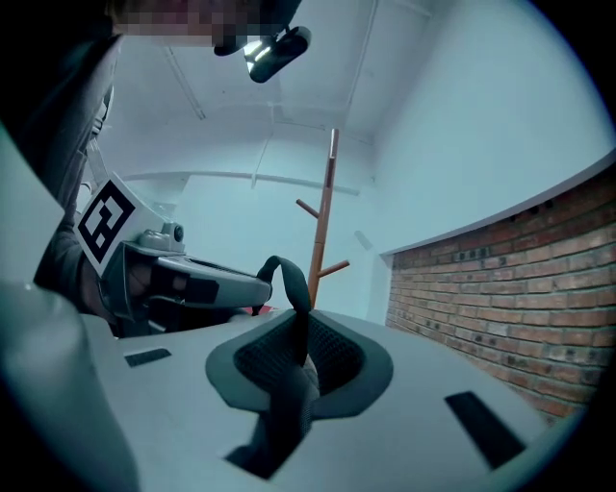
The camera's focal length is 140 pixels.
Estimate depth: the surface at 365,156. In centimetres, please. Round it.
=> 169
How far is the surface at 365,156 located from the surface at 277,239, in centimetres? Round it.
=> 157
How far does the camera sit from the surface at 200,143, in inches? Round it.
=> 66
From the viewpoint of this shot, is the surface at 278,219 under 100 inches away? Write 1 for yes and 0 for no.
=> 1
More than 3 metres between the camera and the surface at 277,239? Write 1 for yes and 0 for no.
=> 0
